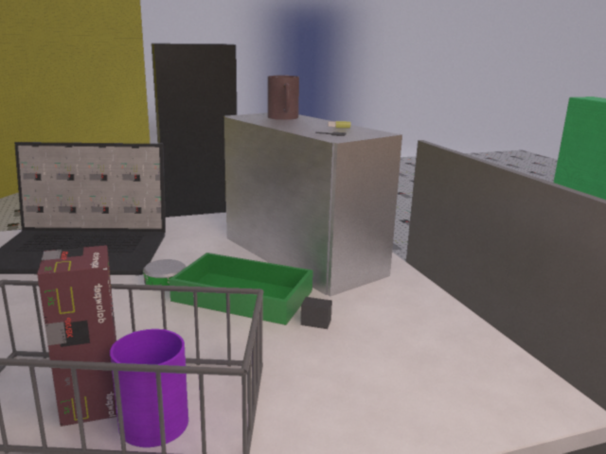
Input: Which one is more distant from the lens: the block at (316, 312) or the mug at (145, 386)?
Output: The block
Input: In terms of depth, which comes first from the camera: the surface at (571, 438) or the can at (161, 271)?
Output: The surface at (571, 438)
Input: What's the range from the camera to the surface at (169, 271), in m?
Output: 1.054 m
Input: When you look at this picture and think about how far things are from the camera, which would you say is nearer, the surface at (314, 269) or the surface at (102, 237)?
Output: The surface at (314, 269)
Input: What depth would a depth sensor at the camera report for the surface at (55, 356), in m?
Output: 0.648 m
